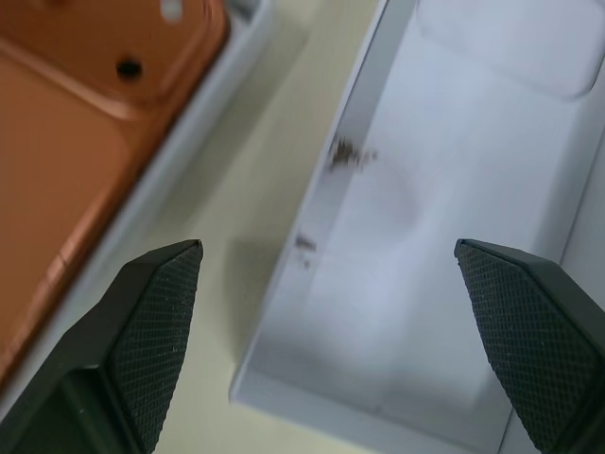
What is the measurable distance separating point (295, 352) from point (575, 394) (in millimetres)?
78

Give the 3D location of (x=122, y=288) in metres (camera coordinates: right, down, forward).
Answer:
(-0.032, 0.011, 0.068)

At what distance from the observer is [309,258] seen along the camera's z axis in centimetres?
12.7

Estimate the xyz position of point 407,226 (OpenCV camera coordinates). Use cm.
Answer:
(3.9, 0.0, 13.1)

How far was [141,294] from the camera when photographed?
0.066 metres

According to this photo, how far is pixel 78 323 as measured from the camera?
2.42 inches

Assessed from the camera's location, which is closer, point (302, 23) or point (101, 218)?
point (101, 218)

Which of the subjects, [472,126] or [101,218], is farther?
[472,126]

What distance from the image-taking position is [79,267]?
9.3 cm

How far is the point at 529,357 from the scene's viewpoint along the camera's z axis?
71mm

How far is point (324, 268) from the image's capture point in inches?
5.02

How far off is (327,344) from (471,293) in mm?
50

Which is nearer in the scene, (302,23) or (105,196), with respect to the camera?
(105,196)

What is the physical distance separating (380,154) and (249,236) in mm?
55

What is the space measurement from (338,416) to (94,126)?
0.374 ft

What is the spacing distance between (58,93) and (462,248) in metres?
0.114

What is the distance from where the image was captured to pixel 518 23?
0.146 metres

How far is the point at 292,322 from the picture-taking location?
124mm

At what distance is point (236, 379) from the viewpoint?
0.382ft

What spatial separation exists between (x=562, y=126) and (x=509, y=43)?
3.8 centimetres

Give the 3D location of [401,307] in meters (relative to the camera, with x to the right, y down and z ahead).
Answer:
(0.035, 0.028, 0.127)
